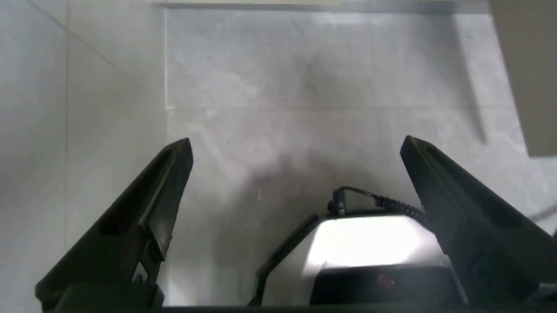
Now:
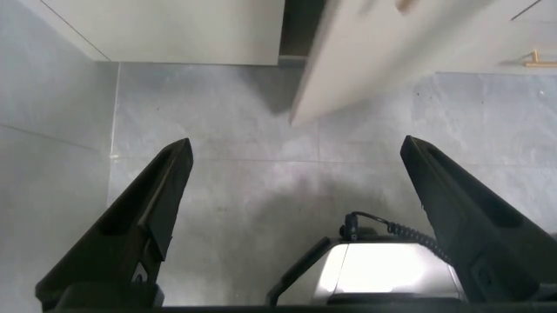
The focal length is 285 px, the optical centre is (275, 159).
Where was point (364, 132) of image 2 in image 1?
[417, 77]
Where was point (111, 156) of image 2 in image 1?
[167, 107]
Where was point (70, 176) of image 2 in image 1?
[142, 122]
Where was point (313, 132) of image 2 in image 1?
[368, 78]
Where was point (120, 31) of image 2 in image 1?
out of view
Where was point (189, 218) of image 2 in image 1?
[251, 168]
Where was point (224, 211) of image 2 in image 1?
[285, 160]
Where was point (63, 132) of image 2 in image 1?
[135, 75]
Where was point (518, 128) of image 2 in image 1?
out of view
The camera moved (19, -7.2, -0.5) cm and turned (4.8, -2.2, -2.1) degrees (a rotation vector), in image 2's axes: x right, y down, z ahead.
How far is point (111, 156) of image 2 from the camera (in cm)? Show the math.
Same point in image 1: (167, 107)
Lens distortion: small
Corrected for the turn = (167, 107) rotated by (-4.8, 2.2, 2.1) degrees = (182, 128)
Shift in x = 182 - 111 = 71 px
Pixels from centre = 182 - 275 = -93 px
Depth = (focal length · move right - pixels from centre · move ahead) / shift = (285 · 19 - (-93) · (-0.5)) / 71 = (5415 - 46.5) / 71 = 5368.5 / 71 = 75.6 cm
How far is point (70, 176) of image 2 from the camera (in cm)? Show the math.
Same point in image 1: (142, 122)
Lens distortion: small
Corrected for the turn = (142, 122) rotated by (-4.8, 2.2, 2.1) degrees = (157, 142)
Shift in x = 157 - 70 = 87 px
Pixels from centre = 157 - 275 = -118 px
Depth = (focal length · move right - pixels from centre · move ahead) / shift = (285 · 19 - (-118) · (-0.5)) / 87 = (5415 - 59) / 87 = 5356 / 87 = 61.6 cm
